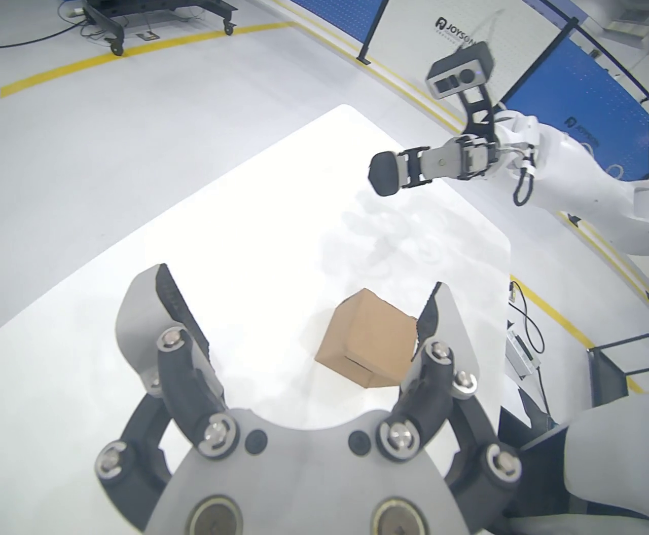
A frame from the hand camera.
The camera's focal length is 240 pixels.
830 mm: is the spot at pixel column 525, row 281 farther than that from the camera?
yes
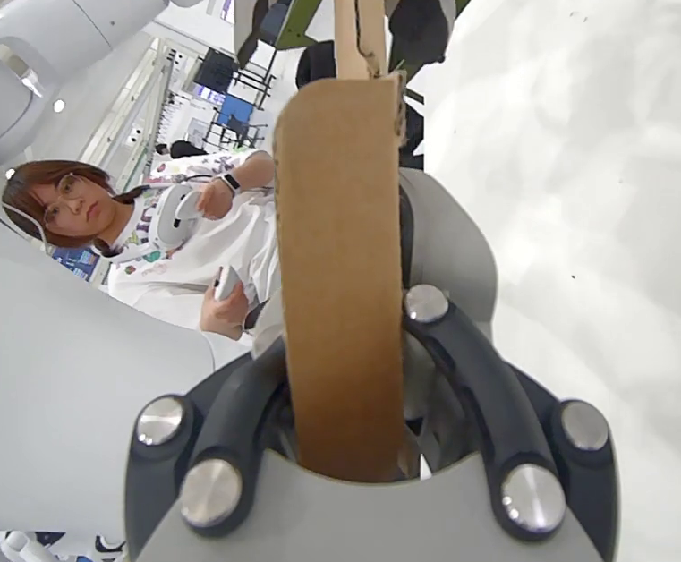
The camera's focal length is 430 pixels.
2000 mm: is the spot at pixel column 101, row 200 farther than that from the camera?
no
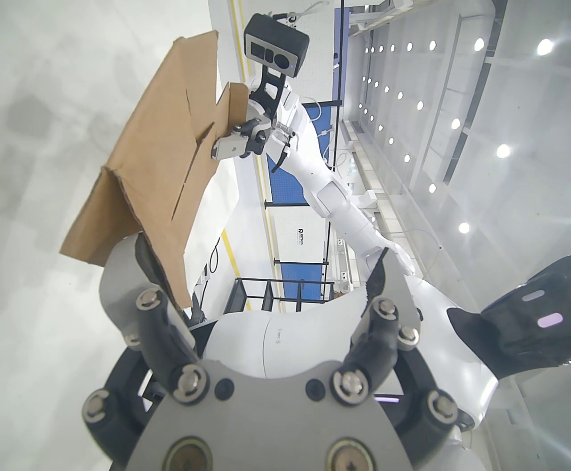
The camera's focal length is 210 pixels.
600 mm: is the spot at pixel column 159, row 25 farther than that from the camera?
no
